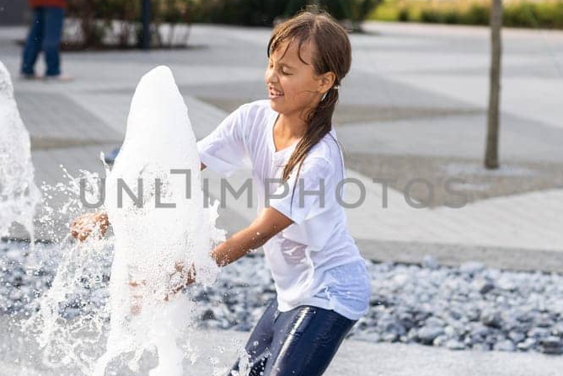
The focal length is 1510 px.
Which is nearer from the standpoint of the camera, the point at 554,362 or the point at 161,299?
the point at 161,299

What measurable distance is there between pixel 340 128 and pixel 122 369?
720 centimetres

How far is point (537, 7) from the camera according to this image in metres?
30.6

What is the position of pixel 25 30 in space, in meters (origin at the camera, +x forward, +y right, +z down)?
(23.79, -4.02, -2.47)

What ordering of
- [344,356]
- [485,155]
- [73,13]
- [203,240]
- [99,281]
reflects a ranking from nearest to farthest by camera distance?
[203,240] < [99,281] < [344,356] < [485,155] < [73,13]

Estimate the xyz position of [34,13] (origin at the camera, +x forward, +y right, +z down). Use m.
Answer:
(16.12, -2.63, -1.85)

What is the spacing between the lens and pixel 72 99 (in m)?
14.0

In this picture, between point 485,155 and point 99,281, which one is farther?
point 485,155

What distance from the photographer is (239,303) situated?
6.71 m

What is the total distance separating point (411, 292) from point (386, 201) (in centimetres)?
240

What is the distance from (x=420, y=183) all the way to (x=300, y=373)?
6.35 metres

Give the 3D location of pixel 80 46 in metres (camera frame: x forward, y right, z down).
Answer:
(19.80, -2.63, -1.85)

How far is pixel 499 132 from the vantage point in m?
12.4

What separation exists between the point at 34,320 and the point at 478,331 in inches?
72.6

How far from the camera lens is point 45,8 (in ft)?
51.4

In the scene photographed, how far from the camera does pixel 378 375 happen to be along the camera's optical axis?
5666 millimetres

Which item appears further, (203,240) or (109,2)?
(109,2)

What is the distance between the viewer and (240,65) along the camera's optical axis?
59.4 ft

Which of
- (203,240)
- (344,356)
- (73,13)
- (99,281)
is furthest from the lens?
(73,13)

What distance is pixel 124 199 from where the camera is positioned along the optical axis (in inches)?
132

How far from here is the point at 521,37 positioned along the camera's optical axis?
2680 cm

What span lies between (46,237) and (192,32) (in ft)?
54.2

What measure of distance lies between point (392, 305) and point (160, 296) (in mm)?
3367
